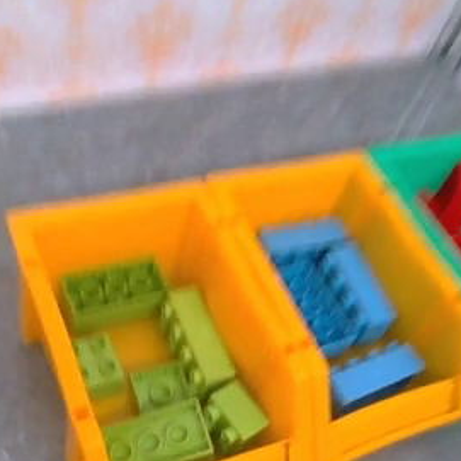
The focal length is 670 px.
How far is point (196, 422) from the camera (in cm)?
37.4
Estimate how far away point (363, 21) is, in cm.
64.6
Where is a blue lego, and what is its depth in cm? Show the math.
Position in the image: (349, 274)
Endpoints: (337, 246), (380, 336)
Span in pixels = sqrt((380 - 337)^2 + (336 - 246)^2) = 100 px
Physical span ≈ 6.9 cm
Depth = focal length * physical span / span in pixels = 670 * 6.9 / 100 = 46.2 cm
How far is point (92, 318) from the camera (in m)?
0.405
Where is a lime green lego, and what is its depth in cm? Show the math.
Position in the image: (111, 293)
Endpoints: (107, 266), (121, 321)
Span in pixels = sqrt((121 - 107)^2 + (321 - 266)^2) = 57 px
Physical span ≈ 3.6 cm
Depth = focal length * physical span / span in pixels = 670 * 3.6 / 57 = 42.3 cm
